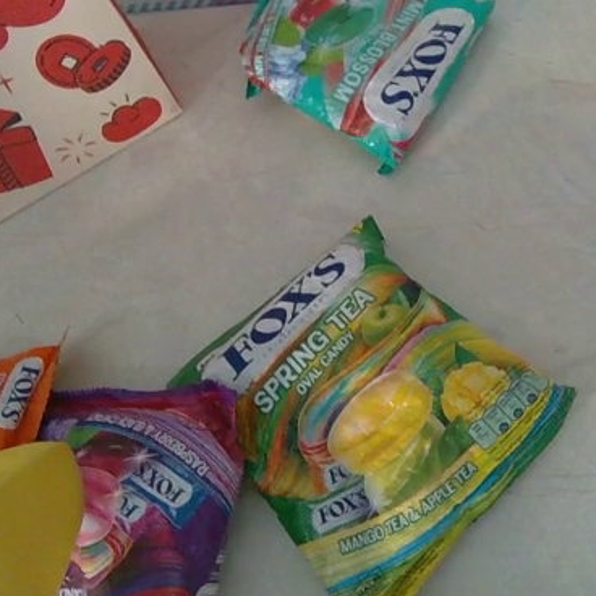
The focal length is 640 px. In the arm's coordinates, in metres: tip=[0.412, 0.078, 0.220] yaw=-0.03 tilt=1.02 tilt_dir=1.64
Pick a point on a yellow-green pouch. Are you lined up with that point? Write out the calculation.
Yellow-green pouch: at (384, 429)
Spot straight below the gripper: (476, 573)
Gap right in the image: about -0.032 m
Gap up in the image: about 0.053 m
Image right, in the arm's axes = (cos(yaw), sin(yaw)) = (cos(-0.03), sin(-0.03)) = (1.000, -0.030)
Image up, in the arm's axes = (-sin(yaw), cos(yaw)) = (0.030, 1.000)
Move = gap right * image right + gap up * image up = -0.032 * (1.000, -0.030) + 0.053 * (0.030, 1.000) = (-0.030, 0.054) m
Target = tip + move = (0.412, 0.078) + (-0.030, 0.054) = (0.382, 0.132) m
Distance to move = sqrt((-0.030)^2 + 0.054^2) = 0.062 m
Lined up (within 0.02 m)? 0.062 >= 0.02, so no
